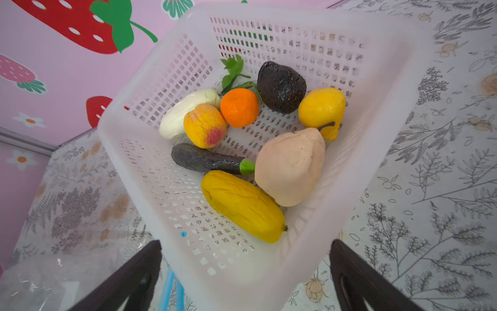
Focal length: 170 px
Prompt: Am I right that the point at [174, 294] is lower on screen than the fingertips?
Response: yes

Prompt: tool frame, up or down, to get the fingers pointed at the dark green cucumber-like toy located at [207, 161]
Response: down

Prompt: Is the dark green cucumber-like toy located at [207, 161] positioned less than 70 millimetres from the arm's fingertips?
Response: no

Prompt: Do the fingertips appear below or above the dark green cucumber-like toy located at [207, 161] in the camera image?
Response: below

